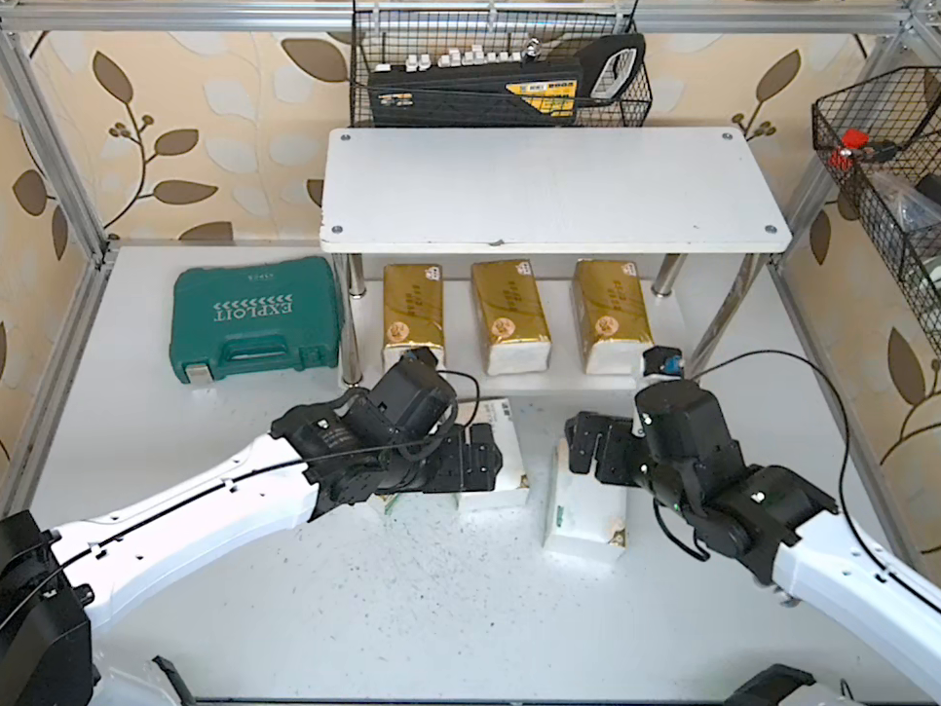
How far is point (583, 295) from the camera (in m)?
1.001
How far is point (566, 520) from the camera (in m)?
0.866
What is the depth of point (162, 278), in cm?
119.0
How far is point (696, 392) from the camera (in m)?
0.618
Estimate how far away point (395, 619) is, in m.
0.844
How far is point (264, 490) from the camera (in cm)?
52.0
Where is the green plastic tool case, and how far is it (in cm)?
(232, 319), 106.6 cm
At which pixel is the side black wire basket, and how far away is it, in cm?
(898, 151), 90.4 cm
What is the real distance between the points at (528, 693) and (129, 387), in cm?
68.1
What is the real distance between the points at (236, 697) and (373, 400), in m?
0.429
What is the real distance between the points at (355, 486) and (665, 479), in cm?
29.3
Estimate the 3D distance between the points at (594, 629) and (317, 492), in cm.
47.9
